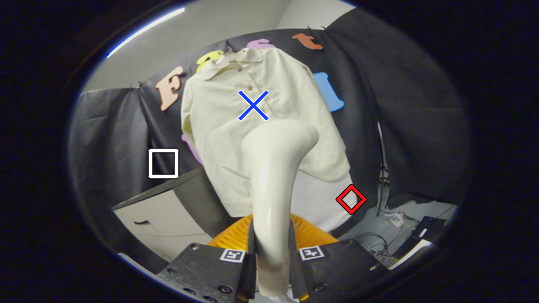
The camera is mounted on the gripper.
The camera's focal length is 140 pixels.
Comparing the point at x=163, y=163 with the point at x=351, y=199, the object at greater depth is the point at x=163, y=163.
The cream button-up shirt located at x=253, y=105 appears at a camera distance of 35.5 cm.
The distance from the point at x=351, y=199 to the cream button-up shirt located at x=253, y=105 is 43.5 cm.
